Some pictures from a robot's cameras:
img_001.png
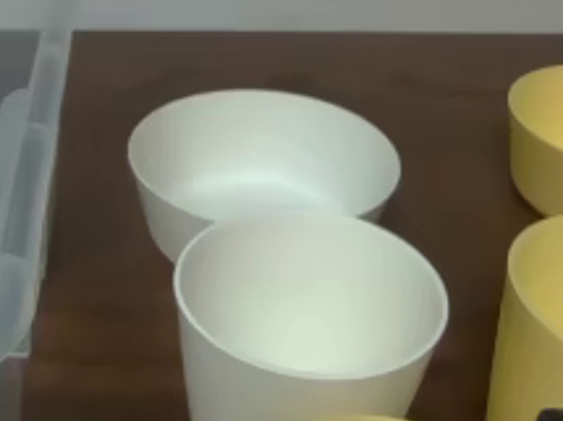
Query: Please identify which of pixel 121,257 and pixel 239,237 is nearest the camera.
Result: Pixel 239,237
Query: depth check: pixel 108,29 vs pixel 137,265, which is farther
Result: Pixel 108,29
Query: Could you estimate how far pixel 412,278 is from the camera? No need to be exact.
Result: About 0.27 m
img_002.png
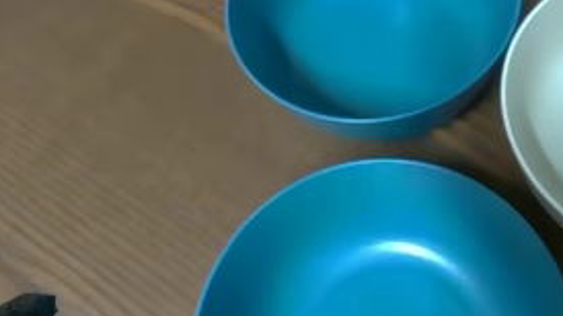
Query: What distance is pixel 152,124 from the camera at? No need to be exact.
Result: About 0.44 m
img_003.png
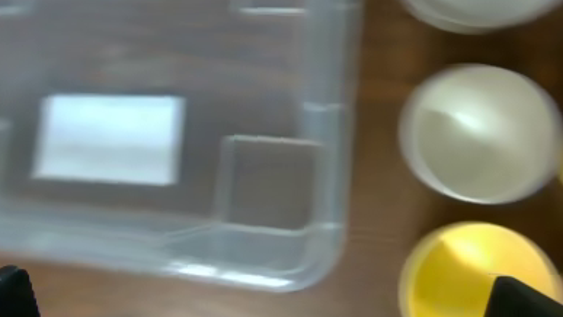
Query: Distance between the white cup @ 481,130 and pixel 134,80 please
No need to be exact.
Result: About 0.27 m
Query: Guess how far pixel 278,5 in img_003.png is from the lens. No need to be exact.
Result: About 0.37 m
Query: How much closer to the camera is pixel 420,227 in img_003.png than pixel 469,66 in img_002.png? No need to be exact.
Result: 0.06 m
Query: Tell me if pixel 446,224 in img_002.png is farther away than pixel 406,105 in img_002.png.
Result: No
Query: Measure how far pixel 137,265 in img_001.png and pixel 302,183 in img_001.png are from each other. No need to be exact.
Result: About 0.10 m
